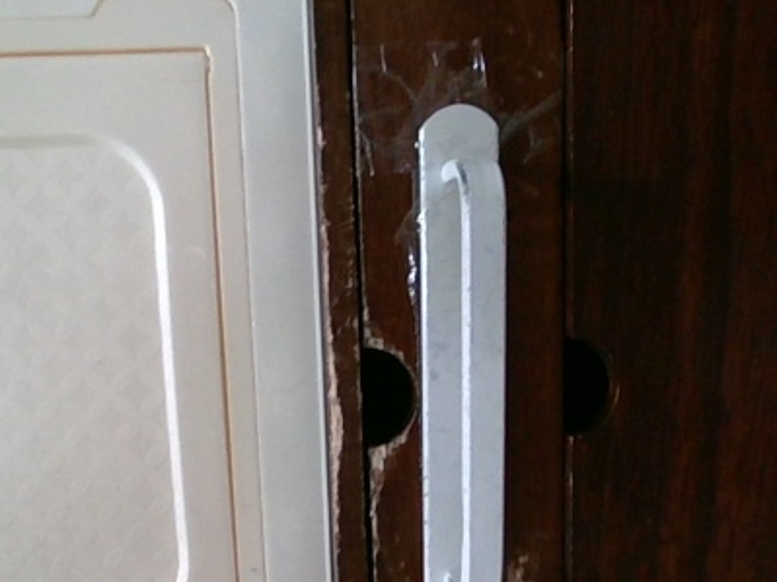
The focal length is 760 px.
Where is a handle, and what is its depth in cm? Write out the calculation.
Location: (462, 180)
Edge pixels: (421, 371), (503, 371)
Size in the image = 503 - 421 = 82 px
True size ~ 3.0 cm
Distance from the camera = focal length * true size / size in the image = 760 * 3.0 / 82 = 27.8 cm
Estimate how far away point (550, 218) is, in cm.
28.7
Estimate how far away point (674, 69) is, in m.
0.280
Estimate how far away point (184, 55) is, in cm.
28.4
